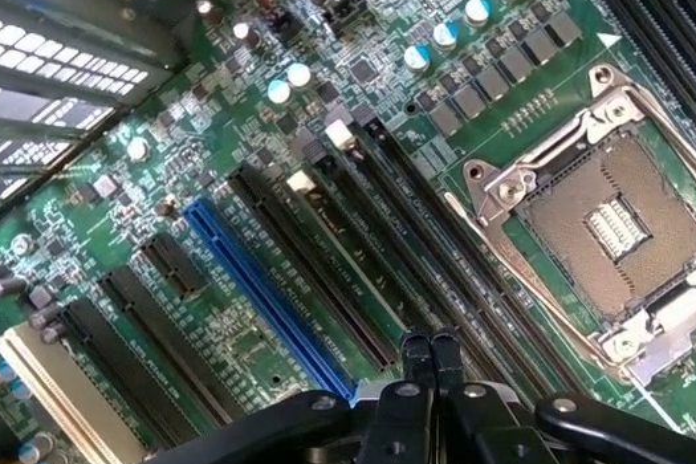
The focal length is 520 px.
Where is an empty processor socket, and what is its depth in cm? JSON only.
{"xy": [617, 232], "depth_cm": 18.8}
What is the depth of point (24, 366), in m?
0.18
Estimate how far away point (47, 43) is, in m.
0.13
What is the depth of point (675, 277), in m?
0.19
